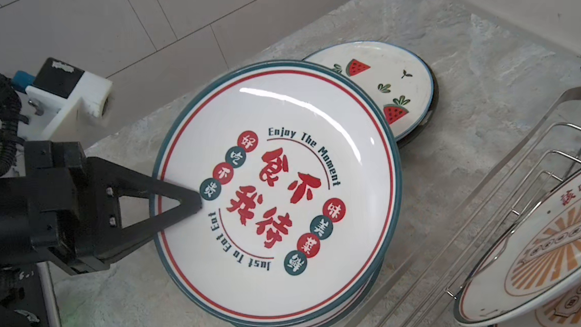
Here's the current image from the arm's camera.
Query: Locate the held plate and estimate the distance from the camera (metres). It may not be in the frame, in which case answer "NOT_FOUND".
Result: 278,193, 0.28 m
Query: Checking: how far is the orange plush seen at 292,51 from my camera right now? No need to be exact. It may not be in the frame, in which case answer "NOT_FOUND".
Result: NOT_FOUND
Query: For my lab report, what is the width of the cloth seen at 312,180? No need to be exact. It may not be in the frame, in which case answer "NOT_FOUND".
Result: NOT_FOUND
